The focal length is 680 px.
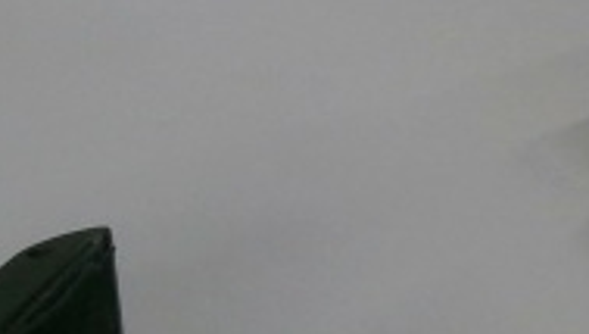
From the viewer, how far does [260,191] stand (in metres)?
0.216

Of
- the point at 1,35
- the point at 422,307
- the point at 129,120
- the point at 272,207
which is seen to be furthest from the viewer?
the point at 1,35

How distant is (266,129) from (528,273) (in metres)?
0.101

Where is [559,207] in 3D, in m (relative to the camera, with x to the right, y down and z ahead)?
(0.089, 0.014, 0.220)

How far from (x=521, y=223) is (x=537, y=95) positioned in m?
0.076

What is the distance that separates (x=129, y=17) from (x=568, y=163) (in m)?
0.182

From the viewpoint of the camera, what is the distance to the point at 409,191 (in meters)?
0.221

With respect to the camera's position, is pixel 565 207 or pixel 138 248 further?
pixel 565 207

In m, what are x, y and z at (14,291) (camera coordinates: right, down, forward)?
(-0.031, 0.014, 0.076)

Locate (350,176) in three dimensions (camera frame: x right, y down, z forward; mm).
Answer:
(19, 3, 224)

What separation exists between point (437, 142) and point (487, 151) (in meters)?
0.018

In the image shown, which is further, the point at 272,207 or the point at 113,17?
the point at 113,17

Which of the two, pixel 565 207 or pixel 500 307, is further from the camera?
pixel 565 207

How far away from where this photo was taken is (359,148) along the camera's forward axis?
23.5 centimetres

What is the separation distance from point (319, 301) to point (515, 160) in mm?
97

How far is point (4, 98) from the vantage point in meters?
0.241

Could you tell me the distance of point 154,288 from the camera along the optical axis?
0.607 ft

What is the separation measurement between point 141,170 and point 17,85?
0.064 meters

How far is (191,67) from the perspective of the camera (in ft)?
0.865

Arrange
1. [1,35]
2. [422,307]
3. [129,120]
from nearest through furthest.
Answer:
[422,307]
[129,120]
[1,35]

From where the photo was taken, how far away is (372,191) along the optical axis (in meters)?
0.220

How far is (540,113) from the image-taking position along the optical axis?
26.0 centimetres

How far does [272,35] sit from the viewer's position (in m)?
0.285
